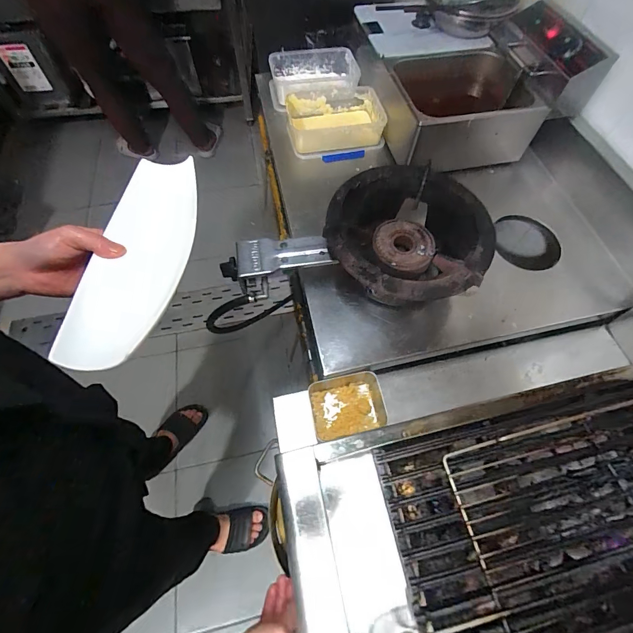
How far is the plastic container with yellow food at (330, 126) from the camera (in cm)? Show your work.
Endpoints: (287, 127), (386, 117)
Real size ≈ 27.7 cm
Apparent size = √((386 − 287)² + (127 − 117)²) = 100 px
Focal length ≈ 370 px
Depth = focal length × real size ÷ apparent size = 370 × 27.7 ÷ 100 = 102.5 cm
